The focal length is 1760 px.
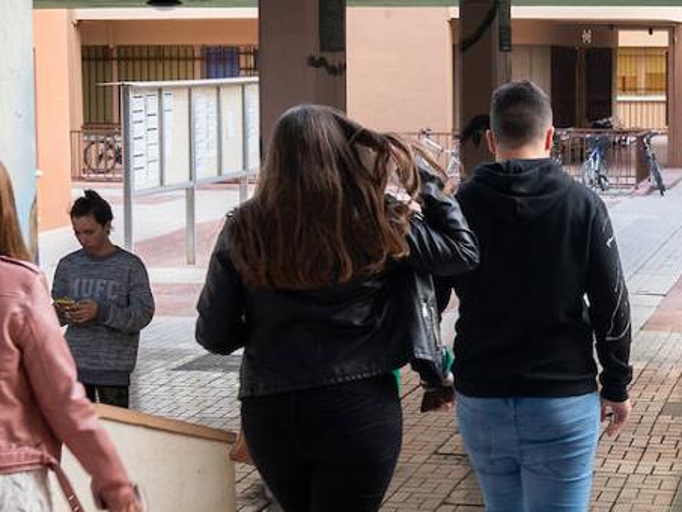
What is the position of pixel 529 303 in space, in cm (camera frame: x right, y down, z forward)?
(48, 12, 447)

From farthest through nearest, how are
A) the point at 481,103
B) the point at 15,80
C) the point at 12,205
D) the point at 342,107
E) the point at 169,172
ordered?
the point at 169,172 → the point at 481,103 → the point at 342,107 → the point at 15,80 → the point at 12,205

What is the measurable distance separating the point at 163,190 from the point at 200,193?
12.7m

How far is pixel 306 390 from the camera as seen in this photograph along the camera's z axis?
413 cm

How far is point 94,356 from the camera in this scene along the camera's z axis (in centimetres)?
876

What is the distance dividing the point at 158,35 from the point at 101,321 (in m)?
27.2

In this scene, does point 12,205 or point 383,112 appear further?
point 383,112

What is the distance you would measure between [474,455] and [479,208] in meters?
0.66

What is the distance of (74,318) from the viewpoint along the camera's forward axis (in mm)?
8604

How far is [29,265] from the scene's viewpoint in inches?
155

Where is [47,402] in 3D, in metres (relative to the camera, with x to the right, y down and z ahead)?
(-0.62, 0.31, 3.86)

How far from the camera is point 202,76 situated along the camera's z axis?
3527 centimetres

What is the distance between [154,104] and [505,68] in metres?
4.60

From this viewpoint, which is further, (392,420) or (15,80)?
(15,80)

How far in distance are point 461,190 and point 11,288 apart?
1.28m

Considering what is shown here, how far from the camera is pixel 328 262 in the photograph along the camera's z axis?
4.09 m

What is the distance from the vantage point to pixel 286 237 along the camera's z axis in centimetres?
409

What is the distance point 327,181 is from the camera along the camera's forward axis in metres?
4.08

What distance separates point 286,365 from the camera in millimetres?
4134

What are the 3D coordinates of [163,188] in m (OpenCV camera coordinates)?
(-1.76, -0.67, 17.97)

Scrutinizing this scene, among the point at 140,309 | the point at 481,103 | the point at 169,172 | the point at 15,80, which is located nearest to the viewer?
the point at 15,80

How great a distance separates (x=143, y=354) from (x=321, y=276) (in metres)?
11.1
